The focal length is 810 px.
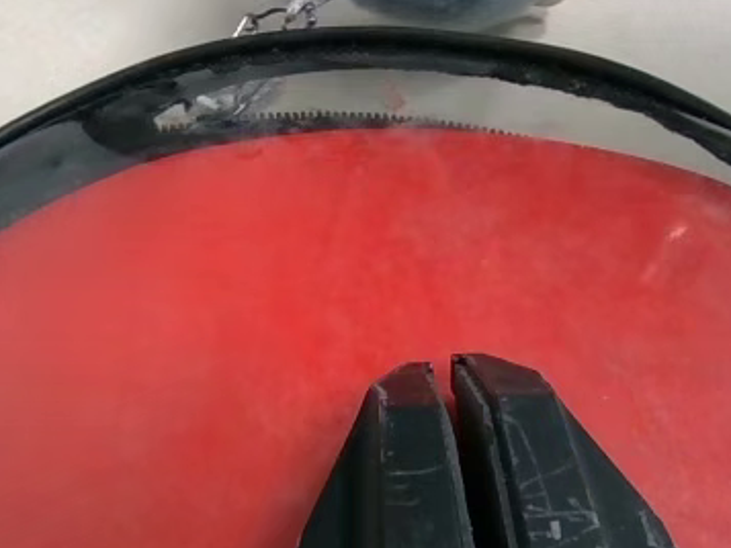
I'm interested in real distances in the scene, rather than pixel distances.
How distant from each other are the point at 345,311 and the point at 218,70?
0.061 m

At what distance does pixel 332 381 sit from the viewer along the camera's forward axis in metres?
0.110

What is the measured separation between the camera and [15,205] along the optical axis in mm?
135

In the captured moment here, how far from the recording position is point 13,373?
114 mm

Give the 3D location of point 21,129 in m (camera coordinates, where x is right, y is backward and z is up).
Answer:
(-0.060, -0.142, 0.025)

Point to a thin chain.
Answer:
(273, 9)

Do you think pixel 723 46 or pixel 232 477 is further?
pixel 723 46

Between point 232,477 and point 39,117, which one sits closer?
point 232,477

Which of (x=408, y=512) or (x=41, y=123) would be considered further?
(x=41, y=123)

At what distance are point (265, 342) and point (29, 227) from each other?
48 mm

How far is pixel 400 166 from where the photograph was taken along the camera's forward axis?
13.4 cm

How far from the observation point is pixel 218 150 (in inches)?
5.53

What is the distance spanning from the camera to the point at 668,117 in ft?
0.451

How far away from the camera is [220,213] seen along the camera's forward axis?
0.430ft

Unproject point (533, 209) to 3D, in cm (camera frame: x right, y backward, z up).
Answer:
(2.6, -12.7, 1.0)

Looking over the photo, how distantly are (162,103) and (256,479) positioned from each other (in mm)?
79

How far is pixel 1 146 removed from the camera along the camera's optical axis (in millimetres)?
140

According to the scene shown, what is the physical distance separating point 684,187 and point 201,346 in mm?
79
